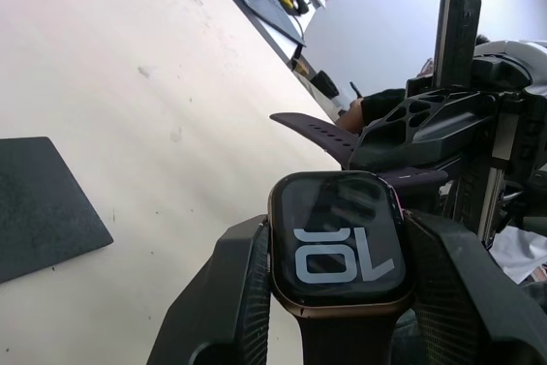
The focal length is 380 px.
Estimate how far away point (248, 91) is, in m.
0.397
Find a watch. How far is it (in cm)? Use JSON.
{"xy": [341, 257], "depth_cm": 8.6}
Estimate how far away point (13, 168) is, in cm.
15.3
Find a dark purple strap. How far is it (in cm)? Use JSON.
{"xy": [345, 349], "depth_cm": 8.7}
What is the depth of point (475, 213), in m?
0.150
